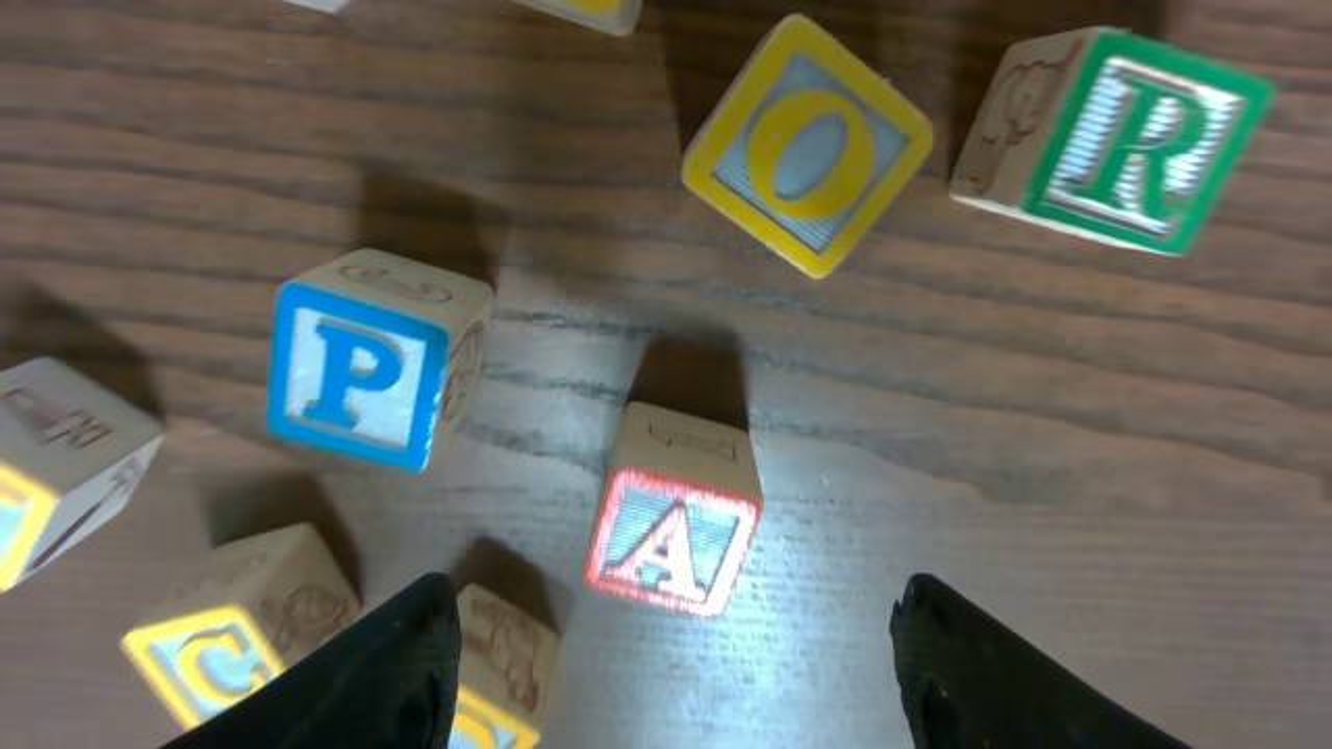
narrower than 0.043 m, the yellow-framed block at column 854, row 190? yes
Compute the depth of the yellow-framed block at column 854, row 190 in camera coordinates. Around 0.107 m.
